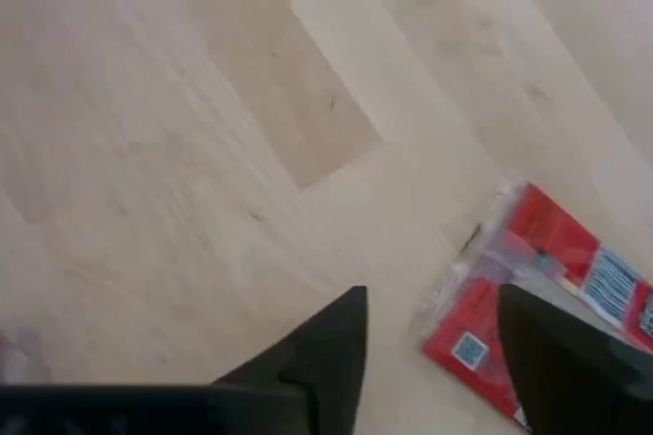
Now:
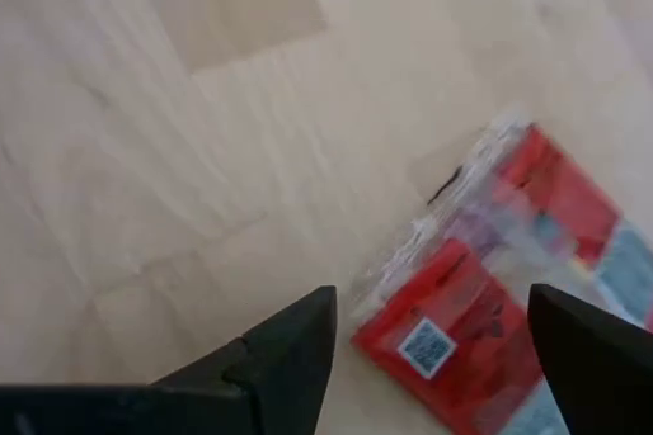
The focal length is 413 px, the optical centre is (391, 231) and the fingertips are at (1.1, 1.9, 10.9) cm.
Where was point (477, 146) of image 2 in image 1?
[492, 206]
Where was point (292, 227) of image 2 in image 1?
[375, 281]
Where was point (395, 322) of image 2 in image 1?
[447, 336]
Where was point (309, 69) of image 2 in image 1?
[375, 173]
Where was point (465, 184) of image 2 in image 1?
[485, 236]
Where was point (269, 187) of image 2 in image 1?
[358, 257]
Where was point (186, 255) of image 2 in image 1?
[313, 305]
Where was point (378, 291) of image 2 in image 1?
[434, 316]
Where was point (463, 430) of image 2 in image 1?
[499, 404]
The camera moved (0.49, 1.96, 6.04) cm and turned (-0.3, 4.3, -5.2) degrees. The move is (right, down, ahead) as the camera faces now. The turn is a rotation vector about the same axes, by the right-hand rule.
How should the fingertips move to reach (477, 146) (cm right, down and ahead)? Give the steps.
Same point in image 1: (492, 206)
Lens distortion: small
Corrected for the turn = (492, 206) rotated by (0.3, -4.3, 5.2) degrees = (462, 212)
Parallax in y = 212 - 146 = 66 px
Pixels from centre = 212 - 231 = -19 px
Depth = (focal length * move down - pixels from centre * move ahead) / parallax = (413 * 1.96 - (-19) * 6.04) / 66 = (809.48 - (-114.76)) / 66 = 924.24 / 66 = 14.0 cm
Right of the camera = (x - centre x) * depth / focal length = (477 - 391) * 14.0 / 413 = 2.9 cm
Down from the camera = (y - centre y) * depth / focal length = (146 - 231) * 14.0 / 413 = -2.9 cm
Offset = (right, down, depth) - fingertips = (2.9, -2.9, 14.0) - (1.1, 1.9, 10.9) = (1.8, -4.8, 3.1) cm
Between the fingers? no
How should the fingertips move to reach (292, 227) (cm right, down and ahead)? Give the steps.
Same point in image 1: (375, 281)
Lens distortion: small
Corrected for the turn = (375, 281) rotated by (0.3, -4.3, 5.2) degrees = (339, 276)
Parallax in y = 276 - 227 = 49 px
Pixels from centre = 276 - 231 = 45 px
Depth = (focal length * move down - pixels from centre * move ahead) / parallax = (413 * 1.96 - 45 * 6.04) / 49 = (809.48 - 271.8) / 49 = 537.68 / 49 = 11.0 cm
Right of the camera = (x - centre x) * depth / focal length = (292 - 391) * 11.0 / 413 = -2.6 cm
Down from the camera = (y - centre y) * depth / focal length = (227 - 231) * 11.0 / 413 = -0.1 cm
Offset = (right, down, depth) - fingertips = (-2.6, -0.1, 11.0) - (1.1, 1.9, 10.9) = (-3.7, -2.0, 0.1) cm
Between the fingers? maybe
